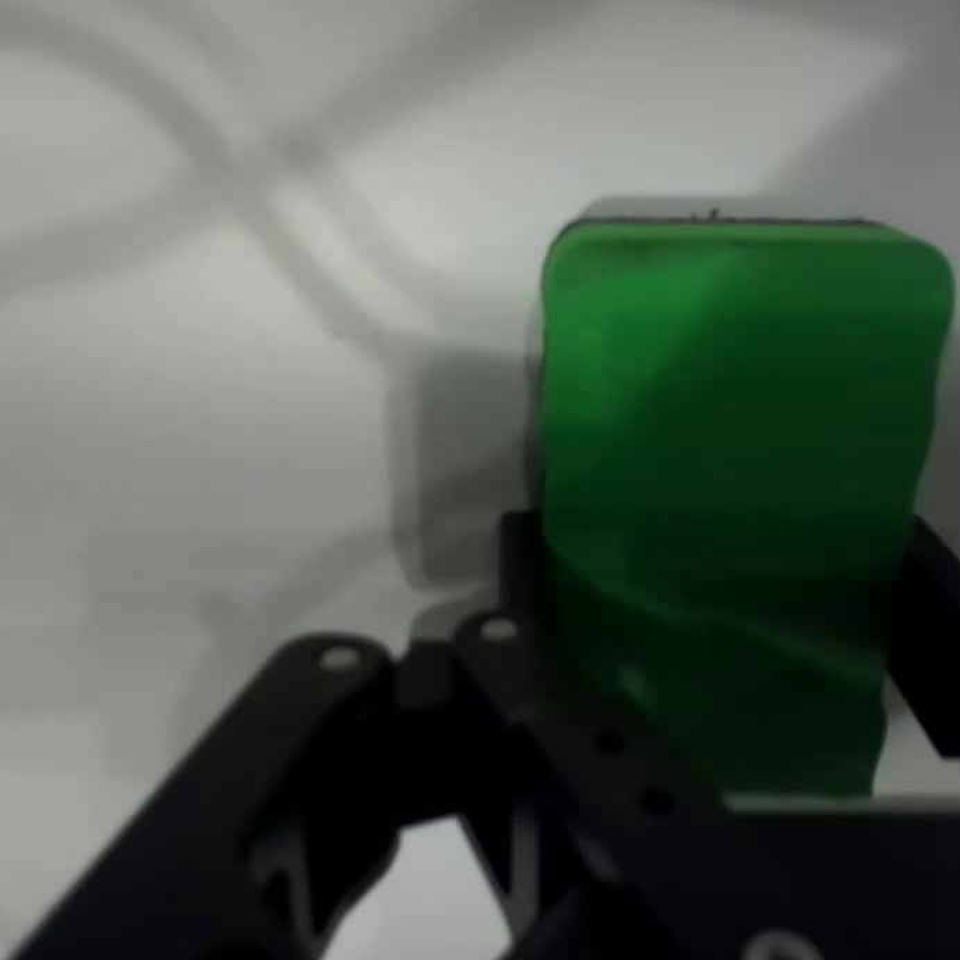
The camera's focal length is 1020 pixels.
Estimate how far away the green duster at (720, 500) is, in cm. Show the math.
True size ≈ 5.4 cm
Endpoints: (532, 487), (913, 515)
Size in the image = sqrt((913 - 532)^2 + (515 - 487)^2) = 382 px
Distance = focal length * true size / size in the image = 1020 * 5.4 / 382 = 14.4 cm
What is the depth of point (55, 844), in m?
0.19
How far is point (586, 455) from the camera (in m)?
0.14
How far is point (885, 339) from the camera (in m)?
0.14
